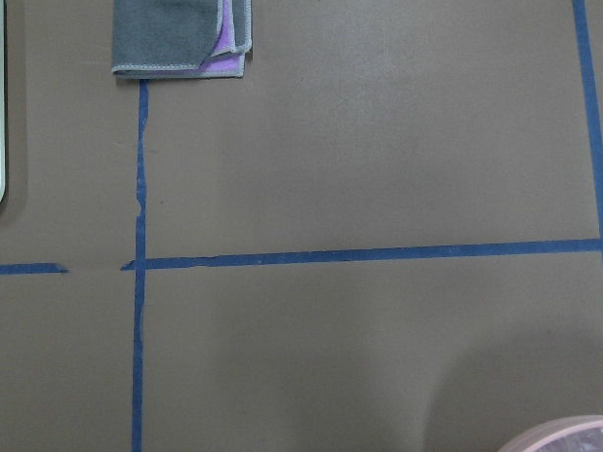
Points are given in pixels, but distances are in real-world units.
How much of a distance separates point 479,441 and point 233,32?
0.420m

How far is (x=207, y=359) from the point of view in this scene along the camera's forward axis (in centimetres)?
40.3

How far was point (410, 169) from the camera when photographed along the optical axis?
39.9 cm

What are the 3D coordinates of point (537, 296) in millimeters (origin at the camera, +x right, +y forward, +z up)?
(194, 372, -58)

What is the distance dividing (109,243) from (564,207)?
40.7 cm

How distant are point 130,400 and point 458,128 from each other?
0.383m

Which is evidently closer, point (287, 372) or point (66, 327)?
point (287, 372)

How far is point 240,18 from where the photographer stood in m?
0.429

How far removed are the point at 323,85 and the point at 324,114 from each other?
28 mm

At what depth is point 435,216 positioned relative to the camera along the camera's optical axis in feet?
1.282

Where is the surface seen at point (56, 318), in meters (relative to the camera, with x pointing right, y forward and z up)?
(-0.234, 0.427, -0.088)

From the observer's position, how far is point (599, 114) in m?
0.382

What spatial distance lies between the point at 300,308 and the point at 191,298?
10.0cm

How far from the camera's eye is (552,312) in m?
0.369

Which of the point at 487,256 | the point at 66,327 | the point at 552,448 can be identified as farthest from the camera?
the point at 66,327

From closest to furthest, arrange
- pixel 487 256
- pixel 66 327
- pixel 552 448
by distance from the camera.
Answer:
pixel 552 448
pixel 487 256
pixel 66 327

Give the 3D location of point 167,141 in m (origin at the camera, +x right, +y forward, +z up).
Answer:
(-0.129, 0.433, 0.081)

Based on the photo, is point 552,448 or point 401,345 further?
point 401,345

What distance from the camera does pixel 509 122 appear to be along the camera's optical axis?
392mm

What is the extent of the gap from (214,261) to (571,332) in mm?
307

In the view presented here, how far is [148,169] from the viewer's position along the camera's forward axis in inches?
17.01

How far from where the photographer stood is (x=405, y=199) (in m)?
0.396

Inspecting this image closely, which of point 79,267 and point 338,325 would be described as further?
point 79,267
